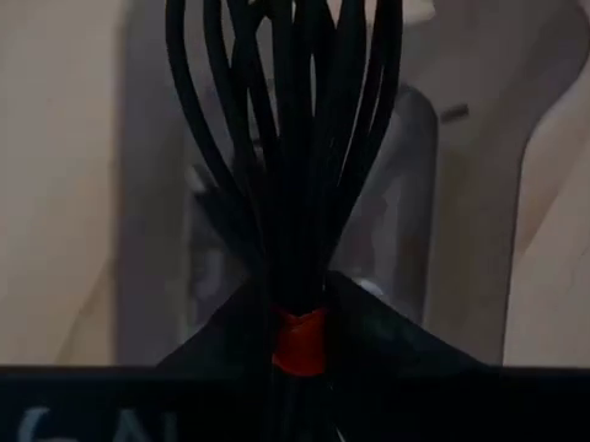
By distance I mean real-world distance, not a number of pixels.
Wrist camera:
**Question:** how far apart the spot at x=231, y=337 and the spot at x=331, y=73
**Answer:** Around 6.3 centimetres.

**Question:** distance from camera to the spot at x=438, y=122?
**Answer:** The camera is 20.6 centimetres from the spot at x=438, y=122.

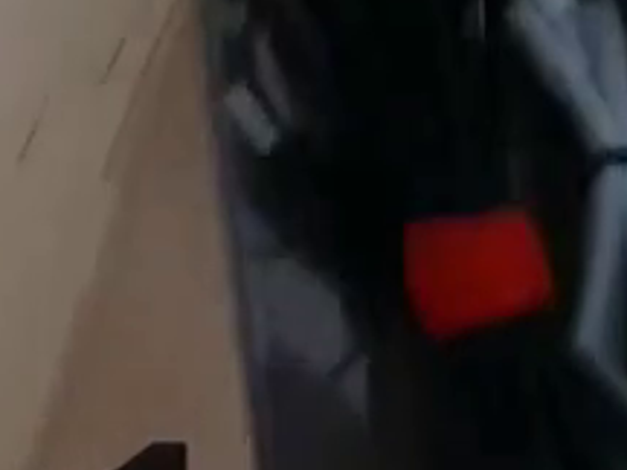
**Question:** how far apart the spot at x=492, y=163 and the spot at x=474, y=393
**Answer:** Around 3.7 centimetres.

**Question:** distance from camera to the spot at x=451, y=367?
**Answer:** The camera is 14.9 centimetres from the spot at x=451, y=367.

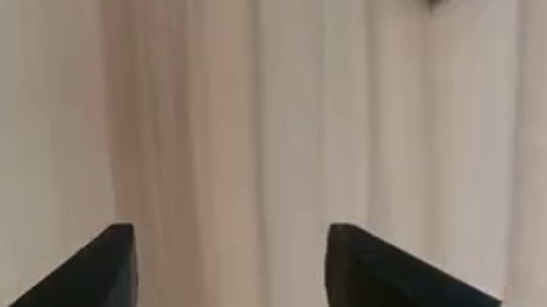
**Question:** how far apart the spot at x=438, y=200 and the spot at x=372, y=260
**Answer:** Around 16.5 centimetres.

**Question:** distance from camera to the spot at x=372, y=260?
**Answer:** The camera is 9.3 centimetres from the spot at x=372, y=260.

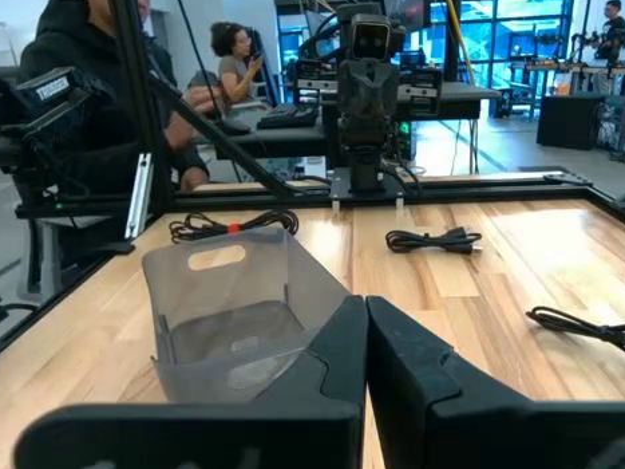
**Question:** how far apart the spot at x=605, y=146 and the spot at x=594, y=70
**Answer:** Around 76.0 centimetres.

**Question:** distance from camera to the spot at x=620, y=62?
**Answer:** The camera is 396.8 centimetres from the spot at x=620, y=62.

